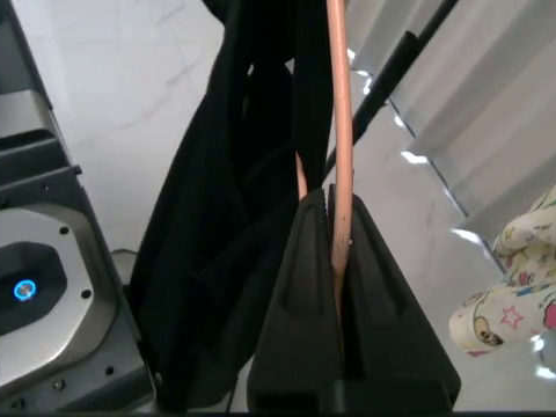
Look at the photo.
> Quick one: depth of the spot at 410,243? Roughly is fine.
1.3 meters, roughly.
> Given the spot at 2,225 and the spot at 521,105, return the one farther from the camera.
The spot at 521,105 is further.
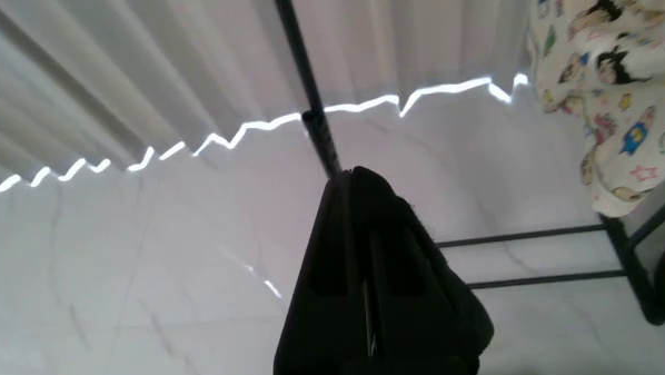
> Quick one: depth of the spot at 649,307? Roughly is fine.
1.0 meters, roughly.
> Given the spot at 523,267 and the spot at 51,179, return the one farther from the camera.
The spot at 51,179 is further.
